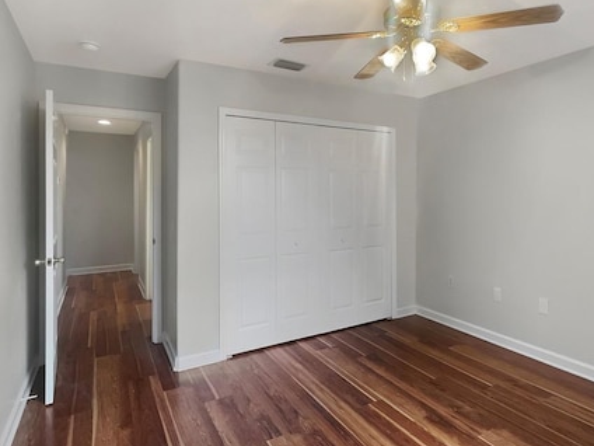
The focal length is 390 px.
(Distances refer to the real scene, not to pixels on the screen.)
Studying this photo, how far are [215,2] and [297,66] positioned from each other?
1097mm

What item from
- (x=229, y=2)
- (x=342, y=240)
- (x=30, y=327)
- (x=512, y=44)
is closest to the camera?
(x=229, y=2)

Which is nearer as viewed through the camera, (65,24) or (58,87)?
(65,24)

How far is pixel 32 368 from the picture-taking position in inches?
125

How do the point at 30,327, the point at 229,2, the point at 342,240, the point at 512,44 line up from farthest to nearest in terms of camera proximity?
the point at 342,240
the point at 30,327
the point at 512,44
the point at 229,2

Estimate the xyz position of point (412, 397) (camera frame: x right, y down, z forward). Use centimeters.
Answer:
(78, 117, 255)

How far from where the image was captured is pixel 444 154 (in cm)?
388

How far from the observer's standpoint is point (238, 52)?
294cm

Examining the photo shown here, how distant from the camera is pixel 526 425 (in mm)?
2161

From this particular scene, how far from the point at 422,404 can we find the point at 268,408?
994 millimetres

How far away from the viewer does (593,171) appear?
263 cm

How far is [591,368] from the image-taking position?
8.69ft

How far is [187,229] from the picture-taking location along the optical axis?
3159 mm

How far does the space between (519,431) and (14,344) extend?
3.03m

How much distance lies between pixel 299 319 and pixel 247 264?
74 centimetres

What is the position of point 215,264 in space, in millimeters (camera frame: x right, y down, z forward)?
(-646, 340, 3271)

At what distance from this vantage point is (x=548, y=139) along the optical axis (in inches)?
115

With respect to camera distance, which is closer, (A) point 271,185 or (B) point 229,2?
(B) point 229,2

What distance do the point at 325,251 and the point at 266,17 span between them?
2.11 m

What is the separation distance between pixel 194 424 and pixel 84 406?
2.66 feet

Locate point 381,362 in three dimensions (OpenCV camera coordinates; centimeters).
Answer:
(70, 113, 311)

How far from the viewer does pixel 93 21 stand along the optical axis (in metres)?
2.51

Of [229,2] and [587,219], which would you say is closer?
[229,2]
